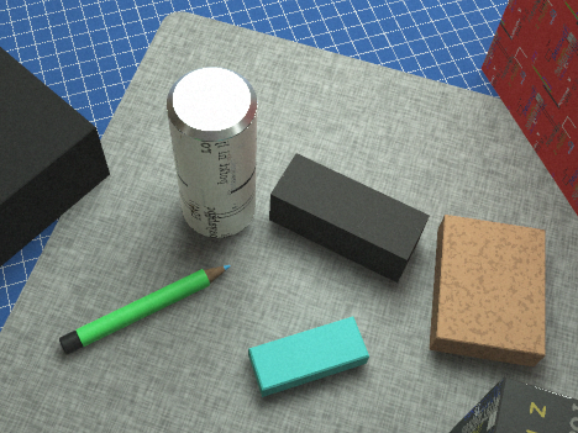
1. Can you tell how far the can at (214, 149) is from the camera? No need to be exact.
approx. 46 cm
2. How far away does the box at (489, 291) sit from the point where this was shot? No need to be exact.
approx. 53 cm
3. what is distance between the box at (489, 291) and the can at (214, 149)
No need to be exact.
approx. 21 cm
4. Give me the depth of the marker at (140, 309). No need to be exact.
approx. 53 cm
